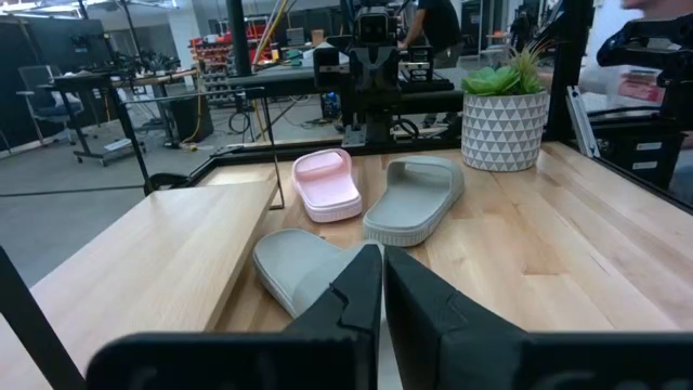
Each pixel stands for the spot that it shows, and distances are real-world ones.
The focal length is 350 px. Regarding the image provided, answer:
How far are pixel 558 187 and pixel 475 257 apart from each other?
0.732 ft

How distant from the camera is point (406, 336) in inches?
3.03

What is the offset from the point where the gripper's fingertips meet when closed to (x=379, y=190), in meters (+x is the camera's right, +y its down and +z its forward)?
(0.039, -0.032, 0.476)

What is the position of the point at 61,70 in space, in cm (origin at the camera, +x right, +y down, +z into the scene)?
(-308.1, -135.8, 370.5)

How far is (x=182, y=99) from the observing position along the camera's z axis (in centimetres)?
346.6

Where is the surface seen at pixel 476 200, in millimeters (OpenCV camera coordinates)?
(186, 4, 511)

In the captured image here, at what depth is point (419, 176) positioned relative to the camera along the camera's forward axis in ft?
1.865

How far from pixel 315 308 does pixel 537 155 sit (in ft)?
2.160

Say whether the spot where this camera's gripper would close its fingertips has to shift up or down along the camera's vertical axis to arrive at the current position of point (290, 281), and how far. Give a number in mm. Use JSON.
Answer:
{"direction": "down", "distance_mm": 61}

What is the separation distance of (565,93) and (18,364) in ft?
2.824

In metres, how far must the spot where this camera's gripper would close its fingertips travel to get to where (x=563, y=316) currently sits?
0.283

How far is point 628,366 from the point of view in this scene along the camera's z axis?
1.42 inches

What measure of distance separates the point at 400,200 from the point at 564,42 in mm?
477

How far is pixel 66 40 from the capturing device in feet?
11.804

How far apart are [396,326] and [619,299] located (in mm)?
342

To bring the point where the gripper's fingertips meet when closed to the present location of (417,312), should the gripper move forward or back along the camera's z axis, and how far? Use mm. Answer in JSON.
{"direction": "back", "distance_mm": 40}

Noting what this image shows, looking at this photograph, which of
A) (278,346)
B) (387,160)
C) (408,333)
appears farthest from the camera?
(387,160)

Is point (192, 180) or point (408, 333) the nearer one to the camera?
point (408, 333)

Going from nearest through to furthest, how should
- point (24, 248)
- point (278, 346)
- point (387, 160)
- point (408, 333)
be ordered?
1. point (278, 346)
2. point (408, 333)
3. point (387, 160)
4. point (24, 248)

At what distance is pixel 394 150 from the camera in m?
0.750

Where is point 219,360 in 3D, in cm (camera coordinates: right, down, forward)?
(-1.3, 1.7, 3.6)

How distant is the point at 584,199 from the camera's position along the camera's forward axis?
0.484 m

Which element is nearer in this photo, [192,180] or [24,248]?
[192,180]

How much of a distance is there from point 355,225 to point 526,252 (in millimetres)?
214

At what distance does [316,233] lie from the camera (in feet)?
1.582

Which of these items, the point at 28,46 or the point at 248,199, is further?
the point at 28,46

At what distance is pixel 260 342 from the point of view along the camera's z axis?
3.6 centimetres
